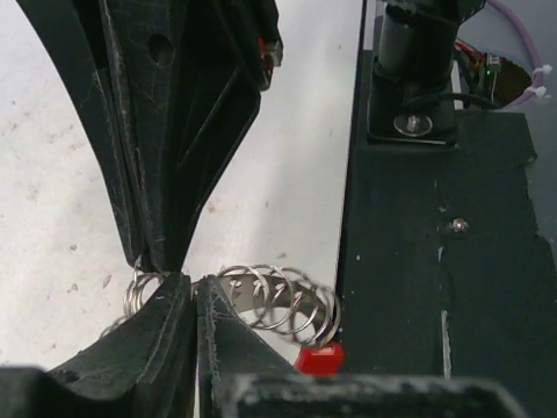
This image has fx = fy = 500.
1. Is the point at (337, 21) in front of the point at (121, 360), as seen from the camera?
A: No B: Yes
A
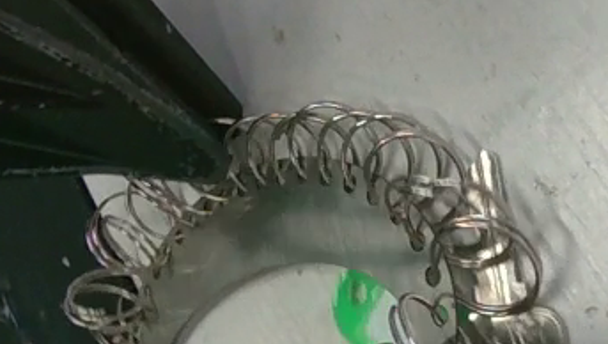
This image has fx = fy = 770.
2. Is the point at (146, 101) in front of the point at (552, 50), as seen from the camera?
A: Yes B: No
B
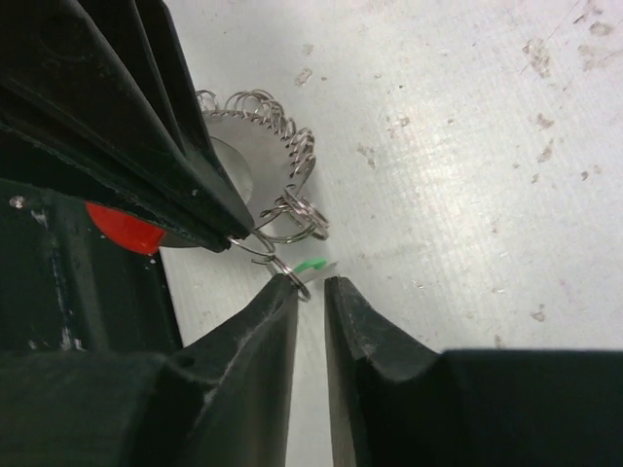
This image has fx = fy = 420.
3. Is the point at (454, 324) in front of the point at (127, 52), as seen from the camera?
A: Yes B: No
B
